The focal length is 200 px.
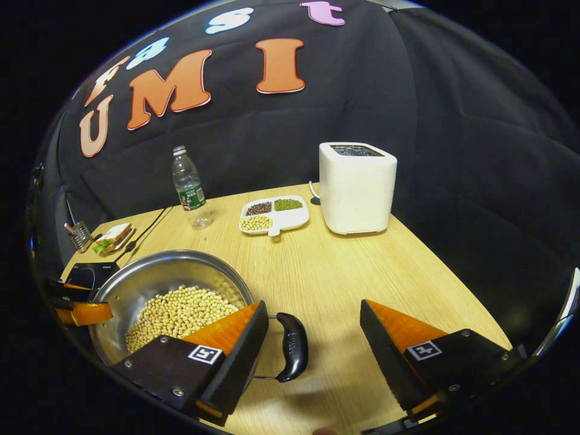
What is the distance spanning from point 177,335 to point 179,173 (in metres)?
0.36

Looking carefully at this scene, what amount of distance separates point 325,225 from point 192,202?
12.14 inches

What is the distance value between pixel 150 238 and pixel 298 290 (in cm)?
43.7

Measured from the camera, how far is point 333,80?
0.50 metres

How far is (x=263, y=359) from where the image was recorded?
155 millimetres

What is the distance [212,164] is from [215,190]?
0.11 meters

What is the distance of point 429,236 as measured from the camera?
2.080ft

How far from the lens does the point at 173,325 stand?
0.19 m

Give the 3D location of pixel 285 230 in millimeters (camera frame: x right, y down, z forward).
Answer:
(-10, 30, 398)

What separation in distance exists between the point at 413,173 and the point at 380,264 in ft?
1.97

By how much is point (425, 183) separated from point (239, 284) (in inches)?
29.68

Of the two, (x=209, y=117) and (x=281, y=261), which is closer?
(x=281, y=261)

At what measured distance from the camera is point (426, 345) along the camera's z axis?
5.6 centimetres

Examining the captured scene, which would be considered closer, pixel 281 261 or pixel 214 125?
pixel 281 261

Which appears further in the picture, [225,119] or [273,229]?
[225,119]

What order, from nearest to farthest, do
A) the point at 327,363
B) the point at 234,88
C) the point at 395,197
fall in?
1. the point at 327,363
2. the point at 234,88
3. the point at 395,197

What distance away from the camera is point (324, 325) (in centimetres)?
19.3

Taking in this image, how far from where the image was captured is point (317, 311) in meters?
0.22

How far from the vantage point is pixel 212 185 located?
2.113 ft

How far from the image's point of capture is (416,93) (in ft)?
1.61

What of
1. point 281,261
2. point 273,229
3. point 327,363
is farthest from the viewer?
point 273,229

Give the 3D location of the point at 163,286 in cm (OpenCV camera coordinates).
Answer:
(-20.3, 11.8, 23.9)

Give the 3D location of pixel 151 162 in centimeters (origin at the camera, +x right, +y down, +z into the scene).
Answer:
(-52.0, -23.1, 55.1)
